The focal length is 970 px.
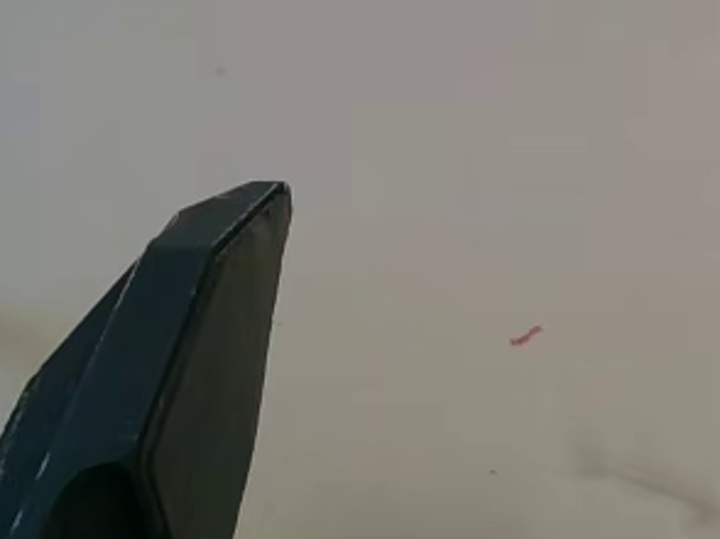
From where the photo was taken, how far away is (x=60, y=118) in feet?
1.033

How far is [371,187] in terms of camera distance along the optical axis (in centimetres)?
28.7

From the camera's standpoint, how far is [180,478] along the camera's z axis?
0.292 feet

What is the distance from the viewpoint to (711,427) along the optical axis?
0.210 metres

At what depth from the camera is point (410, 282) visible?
0.841 ft

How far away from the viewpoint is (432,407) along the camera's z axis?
224 mm

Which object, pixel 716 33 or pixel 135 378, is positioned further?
pixel 716 33

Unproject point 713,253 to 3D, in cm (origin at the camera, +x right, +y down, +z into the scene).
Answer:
(9.5, -0.4, 25.2)

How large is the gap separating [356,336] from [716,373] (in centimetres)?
8.7

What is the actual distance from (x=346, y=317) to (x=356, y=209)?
42 mm

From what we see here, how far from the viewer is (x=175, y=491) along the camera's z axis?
0.287 ft

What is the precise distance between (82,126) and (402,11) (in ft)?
0.416

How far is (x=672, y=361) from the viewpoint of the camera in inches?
8.87

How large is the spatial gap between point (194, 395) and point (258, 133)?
22.2 centimetres

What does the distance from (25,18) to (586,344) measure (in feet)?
0.824

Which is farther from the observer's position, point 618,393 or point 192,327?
point 618,393

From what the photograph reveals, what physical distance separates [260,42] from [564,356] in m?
0.178

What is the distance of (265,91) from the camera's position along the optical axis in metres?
0.325

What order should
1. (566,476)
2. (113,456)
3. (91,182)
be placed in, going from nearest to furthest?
1. (113,456)
2. (566,476)
3. (91,182)

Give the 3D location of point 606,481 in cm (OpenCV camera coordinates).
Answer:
(5.2, 4.4, 20.3)

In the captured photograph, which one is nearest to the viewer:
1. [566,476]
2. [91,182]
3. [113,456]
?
[113,456]

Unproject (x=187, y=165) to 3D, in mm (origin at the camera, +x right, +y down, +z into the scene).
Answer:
(-50, -31, 291)

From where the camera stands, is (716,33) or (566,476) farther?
(716,33)
